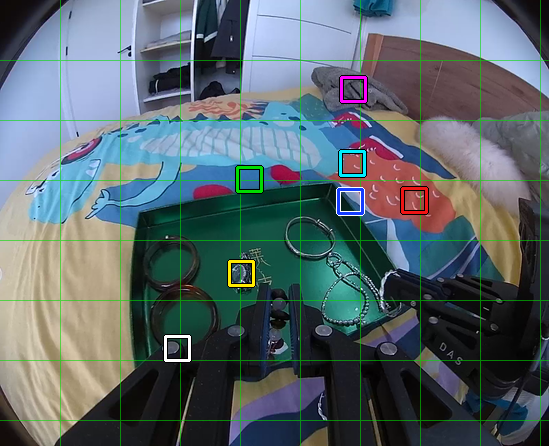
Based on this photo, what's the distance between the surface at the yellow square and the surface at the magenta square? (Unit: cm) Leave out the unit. 67.9
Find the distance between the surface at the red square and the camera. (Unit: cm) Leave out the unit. 32.5
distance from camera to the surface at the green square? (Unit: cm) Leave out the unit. 35.4
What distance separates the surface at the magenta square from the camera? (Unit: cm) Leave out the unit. 55.1
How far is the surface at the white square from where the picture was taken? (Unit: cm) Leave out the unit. 6.5
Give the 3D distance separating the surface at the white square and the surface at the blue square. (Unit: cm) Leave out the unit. 32.6
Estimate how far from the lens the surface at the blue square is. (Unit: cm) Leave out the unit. 33.4
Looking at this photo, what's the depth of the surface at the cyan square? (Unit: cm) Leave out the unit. 43.1
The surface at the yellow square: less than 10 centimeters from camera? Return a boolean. false
